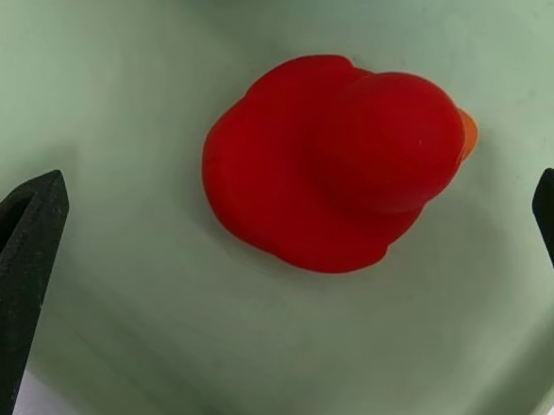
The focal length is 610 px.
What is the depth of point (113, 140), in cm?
14.2
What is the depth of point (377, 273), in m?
0.146
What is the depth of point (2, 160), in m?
0.139
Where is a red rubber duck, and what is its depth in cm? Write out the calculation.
Location: (339, 144)
Opposite edges: (251, 244), (403, 73)
Span in the image = sqrt((403 - 251)**2 + (244 - 73)**2) = 229 px
Real span ~ 4.5 cm
Distance from the camera = focal length * real span / span in the image = 610 * 4.5 / 229 = 12.0 cm
